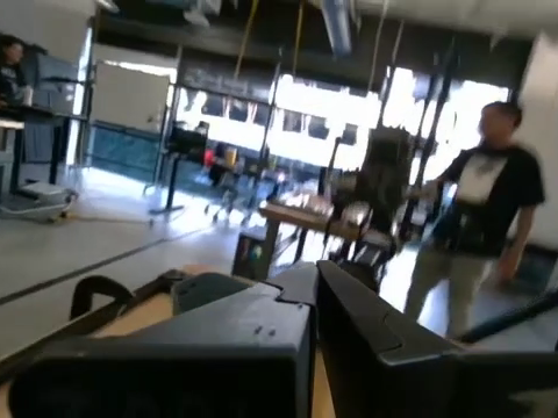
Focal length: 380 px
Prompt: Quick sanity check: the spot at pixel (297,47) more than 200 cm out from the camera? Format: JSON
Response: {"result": true}

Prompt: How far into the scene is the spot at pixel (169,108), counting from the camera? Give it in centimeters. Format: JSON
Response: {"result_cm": 473.1}

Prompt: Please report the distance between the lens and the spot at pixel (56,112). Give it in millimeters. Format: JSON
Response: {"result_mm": 3643}

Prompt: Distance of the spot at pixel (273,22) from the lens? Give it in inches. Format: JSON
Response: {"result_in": 178.7}

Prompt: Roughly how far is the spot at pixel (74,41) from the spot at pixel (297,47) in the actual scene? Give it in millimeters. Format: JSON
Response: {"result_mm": 2663}

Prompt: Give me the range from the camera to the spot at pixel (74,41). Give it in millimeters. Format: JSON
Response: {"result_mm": 4495}

